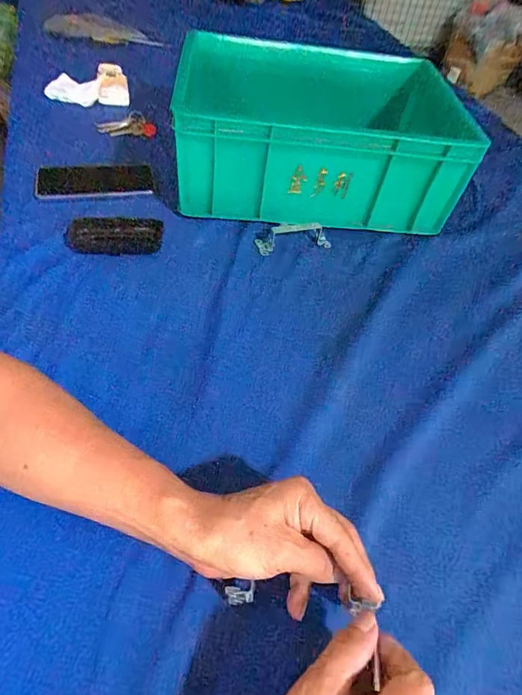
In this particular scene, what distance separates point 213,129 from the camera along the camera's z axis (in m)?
0.511

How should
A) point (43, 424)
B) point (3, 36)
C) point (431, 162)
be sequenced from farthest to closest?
point (3, 36) → point (431, 162) → point (43, 424)

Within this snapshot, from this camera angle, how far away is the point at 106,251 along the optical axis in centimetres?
56.4

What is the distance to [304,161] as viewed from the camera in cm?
54.8

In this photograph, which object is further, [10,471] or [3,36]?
[3,36]

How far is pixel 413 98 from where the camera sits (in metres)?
0.784

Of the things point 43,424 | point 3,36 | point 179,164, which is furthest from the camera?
point 3,36

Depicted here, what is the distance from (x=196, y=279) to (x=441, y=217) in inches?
14.54

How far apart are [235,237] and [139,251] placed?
0.133 meters

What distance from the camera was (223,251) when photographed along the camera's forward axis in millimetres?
599

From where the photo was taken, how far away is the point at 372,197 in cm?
59.7

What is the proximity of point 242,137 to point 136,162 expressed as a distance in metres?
0.350

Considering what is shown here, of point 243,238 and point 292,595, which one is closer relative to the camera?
point 292,595

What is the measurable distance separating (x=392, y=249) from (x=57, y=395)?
0.505 meters

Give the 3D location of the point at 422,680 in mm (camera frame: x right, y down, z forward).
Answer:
(91, 189, 240)

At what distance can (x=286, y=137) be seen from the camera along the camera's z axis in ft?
1.706

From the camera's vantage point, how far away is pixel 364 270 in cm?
62.6

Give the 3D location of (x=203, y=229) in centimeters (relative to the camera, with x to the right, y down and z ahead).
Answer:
(-8.1, -16.8, 60.4)

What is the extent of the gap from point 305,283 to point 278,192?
0.136 metres

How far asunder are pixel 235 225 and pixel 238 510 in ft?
1.392

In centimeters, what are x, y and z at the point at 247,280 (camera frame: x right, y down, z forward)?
(-1.9, -9.4, 59.6)

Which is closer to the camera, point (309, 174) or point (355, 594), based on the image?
point (355, 594)

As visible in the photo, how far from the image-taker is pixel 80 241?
1.868 ft
